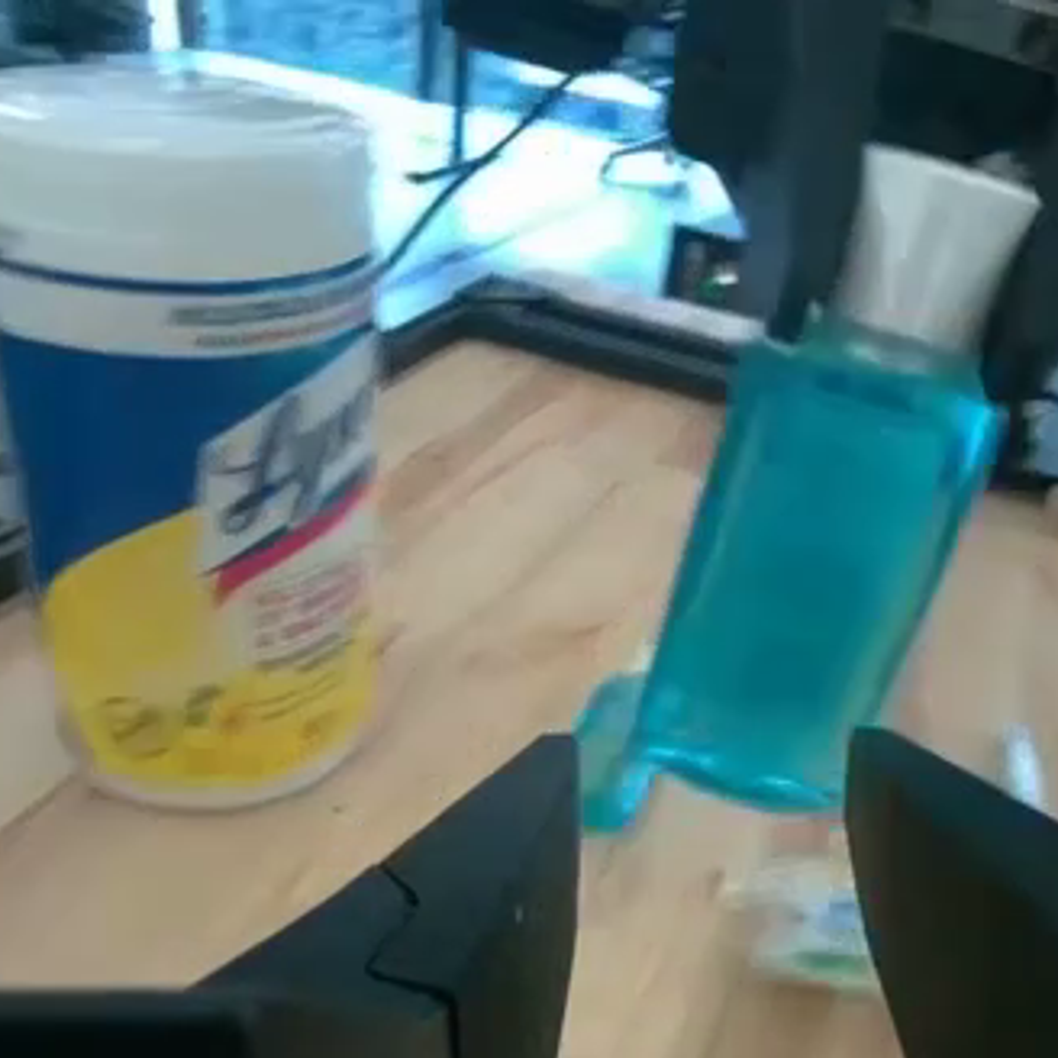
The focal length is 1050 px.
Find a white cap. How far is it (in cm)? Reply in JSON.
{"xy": [949, 214], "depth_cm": 11.9}
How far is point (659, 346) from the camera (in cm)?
73.7
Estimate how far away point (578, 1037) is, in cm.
29.8
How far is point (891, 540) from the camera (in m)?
0.13
